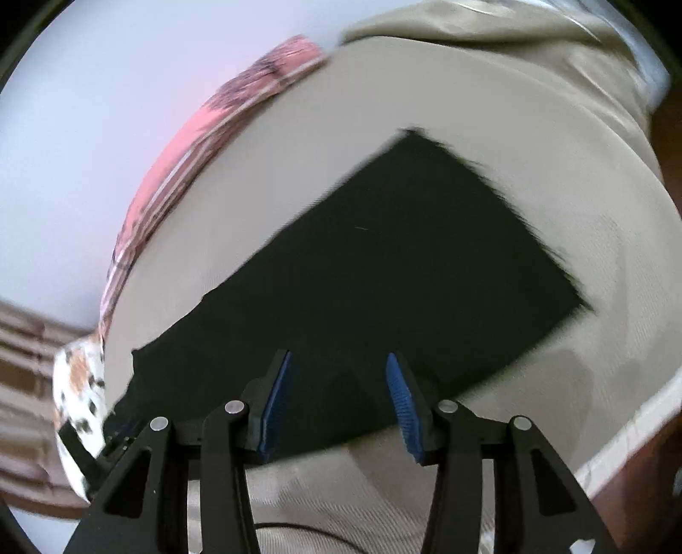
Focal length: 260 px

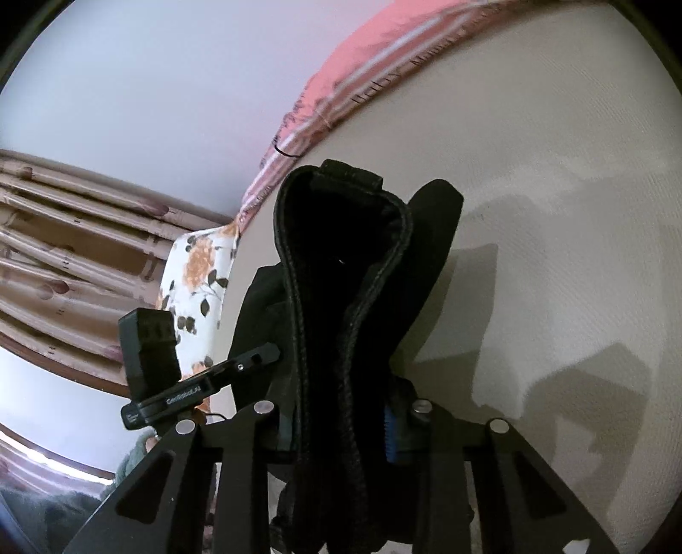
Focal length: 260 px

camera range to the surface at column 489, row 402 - 4.5 inches.
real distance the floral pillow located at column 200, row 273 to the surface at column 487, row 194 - 32.3 inches.
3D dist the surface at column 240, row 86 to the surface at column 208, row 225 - 30.6 inches.
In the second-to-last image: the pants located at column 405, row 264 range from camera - 6.3 inches.
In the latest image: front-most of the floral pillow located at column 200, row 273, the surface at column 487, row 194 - The surface at column 487, row 194.
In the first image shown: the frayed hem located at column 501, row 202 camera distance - 5.3 inches.
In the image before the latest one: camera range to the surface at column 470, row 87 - 6.5 inches.
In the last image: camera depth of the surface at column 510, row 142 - 5.4 inches.
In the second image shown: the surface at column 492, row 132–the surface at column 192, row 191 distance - 45.5 inches.
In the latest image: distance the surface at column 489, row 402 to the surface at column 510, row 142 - 6.8 inches.
